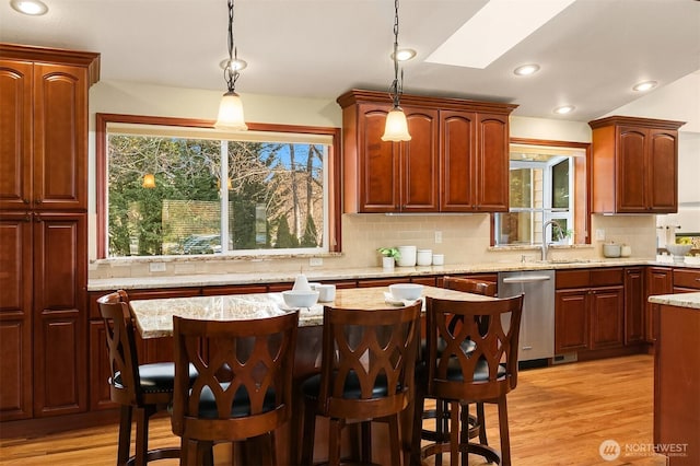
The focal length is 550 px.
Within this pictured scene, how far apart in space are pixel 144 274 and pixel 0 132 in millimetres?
1414

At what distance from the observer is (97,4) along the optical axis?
11.1 ft

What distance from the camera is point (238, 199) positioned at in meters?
4.74

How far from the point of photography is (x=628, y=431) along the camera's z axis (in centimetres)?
347

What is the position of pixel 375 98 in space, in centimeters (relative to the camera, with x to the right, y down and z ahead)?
(22, -115, 470)

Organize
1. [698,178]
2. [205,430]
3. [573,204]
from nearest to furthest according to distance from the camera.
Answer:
[205,430] → [573,204] → [698,178]

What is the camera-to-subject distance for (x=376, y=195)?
471 cm

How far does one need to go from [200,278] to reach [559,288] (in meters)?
3.25

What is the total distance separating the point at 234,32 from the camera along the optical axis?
3.80 meters

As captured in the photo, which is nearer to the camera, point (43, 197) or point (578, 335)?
point (43, 197)

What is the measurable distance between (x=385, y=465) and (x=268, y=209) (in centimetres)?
265

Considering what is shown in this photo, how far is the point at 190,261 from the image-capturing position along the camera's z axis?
444 centimetres

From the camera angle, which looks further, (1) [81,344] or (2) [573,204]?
(2) [573,204]

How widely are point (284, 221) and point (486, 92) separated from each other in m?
2.25

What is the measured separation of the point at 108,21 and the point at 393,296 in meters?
2.56

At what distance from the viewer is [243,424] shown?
1.95 meters

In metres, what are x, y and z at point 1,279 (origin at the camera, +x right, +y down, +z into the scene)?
(-2.19, 0.29, 3.43)

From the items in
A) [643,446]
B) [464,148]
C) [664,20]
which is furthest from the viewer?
[464,148]

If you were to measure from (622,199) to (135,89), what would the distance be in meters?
4.89

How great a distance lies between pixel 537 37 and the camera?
4.31 meters

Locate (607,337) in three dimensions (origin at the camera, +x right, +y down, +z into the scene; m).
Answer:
(2.54, 1.03, 5.39)

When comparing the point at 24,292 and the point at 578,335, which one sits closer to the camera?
the point at 24,292

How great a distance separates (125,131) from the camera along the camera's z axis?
4.28 metres
